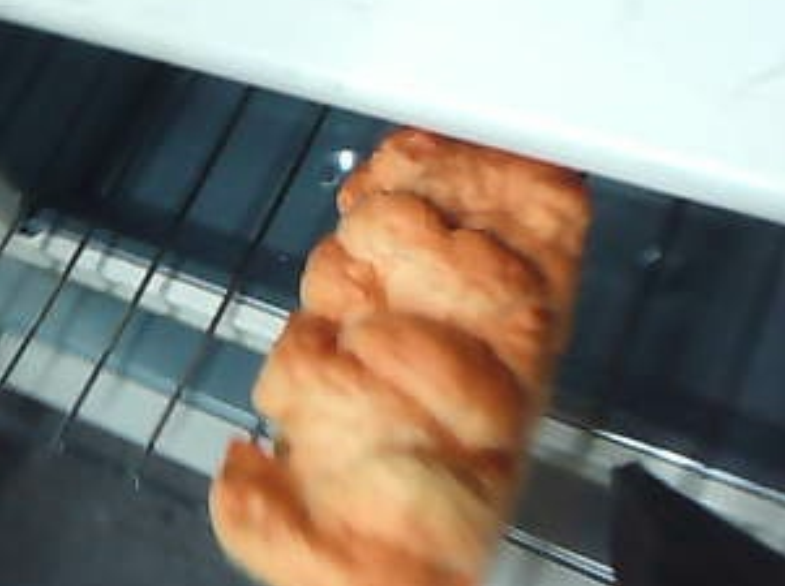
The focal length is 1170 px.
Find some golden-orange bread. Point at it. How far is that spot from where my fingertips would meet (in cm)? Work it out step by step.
Where the fingertips would meet: pixel (277, 507), depth ≈ 12.3 cm
Golden-orange bread: pixel (512, 196), depth ≈ 22.9 cm
Forward = object depth - fingertip depth = 22.9 - 12.3 = 10.6 cm
Right of the fingertips ≈ 4.7 cm
Down from the fingertips ≈ -3.5 cm
Distance = √(forward² + right² + down²) = √(10.6² + 4.7² + (-3.5)²) = 12.1 cm
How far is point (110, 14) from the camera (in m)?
0.164
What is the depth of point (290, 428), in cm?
22.2
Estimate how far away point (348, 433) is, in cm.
21.4
